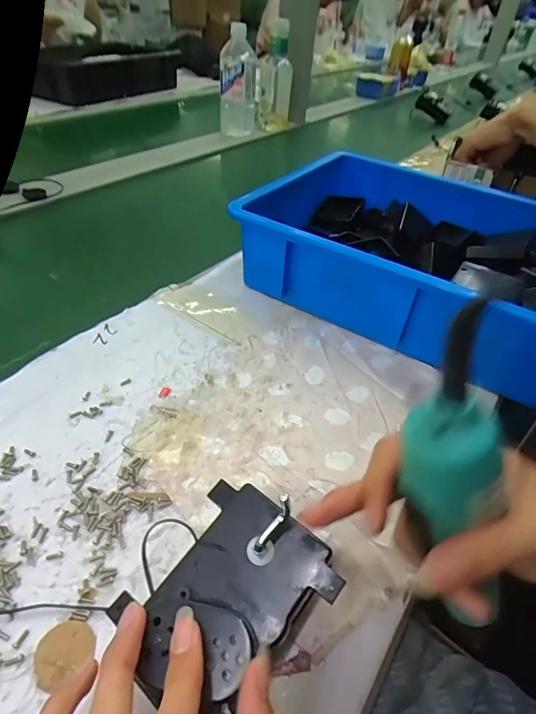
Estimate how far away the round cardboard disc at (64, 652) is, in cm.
21.4
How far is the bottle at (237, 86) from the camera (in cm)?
89.7
